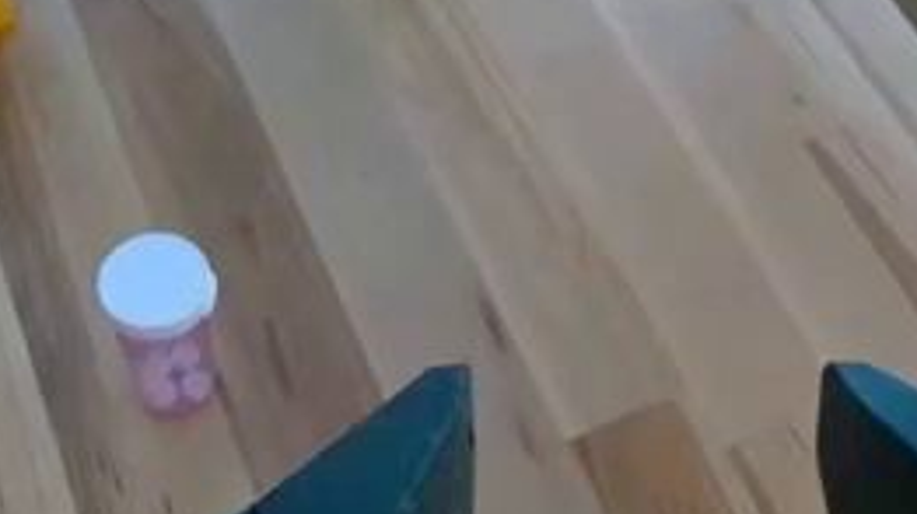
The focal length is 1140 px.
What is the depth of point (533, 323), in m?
0.36
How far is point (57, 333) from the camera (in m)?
0.33
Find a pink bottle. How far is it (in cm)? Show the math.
Pixel: (159, 281)
Edges: (117, 325), (208, 325)
Span in pixels = 208 - 117 = 91 px
Actual span ≈ 2.1 cm
Depth = focal length · actual span / span in pixels = 1140 · 2.1 / 91 = 26.3 cm
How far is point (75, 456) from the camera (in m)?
0.31
